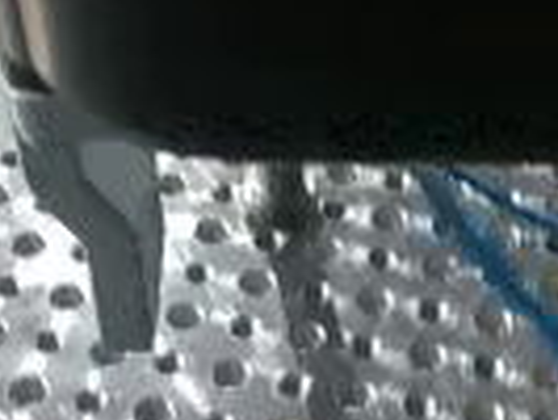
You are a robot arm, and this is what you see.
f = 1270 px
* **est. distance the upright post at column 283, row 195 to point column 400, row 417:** 7 cm
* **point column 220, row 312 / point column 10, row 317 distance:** 5 cm
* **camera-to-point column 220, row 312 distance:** 30 cm
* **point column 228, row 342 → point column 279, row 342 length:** 1 cm
